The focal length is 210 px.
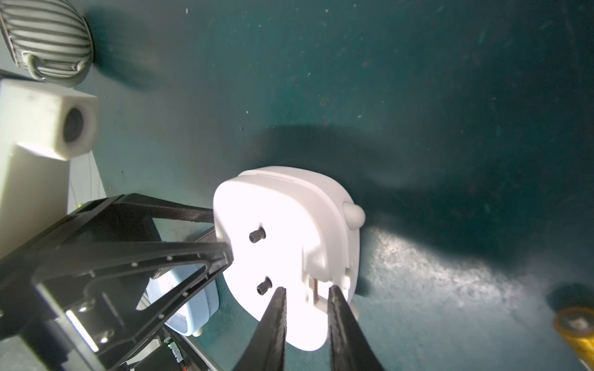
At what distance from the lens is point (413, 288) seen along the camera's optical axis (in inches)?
4.41

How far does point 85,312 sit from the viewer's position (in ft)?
0.34

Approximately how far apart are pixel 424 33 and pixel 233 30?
0.404 ft

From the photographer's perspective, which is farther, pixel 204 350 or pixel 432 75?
pixel 204 350

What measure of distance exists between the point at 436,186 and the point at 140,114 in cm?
34.1

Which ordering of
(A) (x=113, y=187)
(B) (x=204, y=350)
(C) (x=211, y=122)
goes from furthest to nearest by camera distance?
(A) (x=113, y=187) > (B) (x=204, y=350) > (C) (x=211, y=122)

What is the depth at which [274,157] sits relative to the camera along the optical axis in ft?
0.49

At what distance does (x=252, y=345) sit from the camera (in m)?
0.07

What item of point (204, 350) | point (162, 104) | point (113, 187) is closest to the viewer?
point (162, 104)

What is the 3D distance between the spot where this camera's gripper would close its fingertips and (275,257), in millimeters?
31

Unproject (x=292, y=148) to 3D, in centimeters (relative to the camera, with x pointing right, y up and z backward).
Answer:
(-0.5, 2.1, -13.9)

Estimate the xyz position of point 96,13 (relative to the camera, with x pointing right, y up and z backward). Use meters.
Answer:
(-0.277, 0.215, -0.282)

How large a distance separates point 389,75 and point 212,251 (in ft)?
0.44

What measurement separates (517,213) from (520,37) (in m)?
0.06

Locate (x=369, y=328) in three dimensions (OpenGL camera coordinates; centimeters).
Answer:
(4.5, -8.8, -13.5)

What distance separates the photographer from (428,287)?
0.352 feet

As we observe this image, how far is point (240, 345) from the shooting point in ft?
0.84

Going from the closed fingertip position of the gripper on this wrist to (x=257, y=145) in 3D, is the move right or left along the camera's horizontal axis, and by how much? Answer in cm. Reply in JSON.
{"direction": "left", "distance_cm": 3.3}

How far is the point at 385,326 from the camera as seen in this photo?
0.13 meters

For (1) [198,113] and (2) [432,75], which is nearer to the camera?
(2) [432,75]

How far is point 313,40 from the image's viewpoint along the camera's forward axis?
115 millimetres

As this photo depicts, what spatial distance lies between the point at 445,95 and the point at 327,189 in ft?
0.21

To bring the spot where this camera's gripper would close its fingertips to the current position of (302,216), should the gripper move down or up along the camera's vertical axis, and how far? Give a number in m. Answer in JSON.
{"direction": "up", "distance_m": 0.035}

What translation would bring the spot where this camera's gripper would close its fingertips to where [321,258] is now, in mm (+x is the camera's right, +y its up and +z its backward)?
(10, 16, -7)

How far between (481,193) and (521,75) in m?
0.04

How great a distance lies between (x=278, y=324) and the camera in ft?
0.26

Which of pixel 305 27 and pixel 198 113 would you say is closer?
pixel 305 27
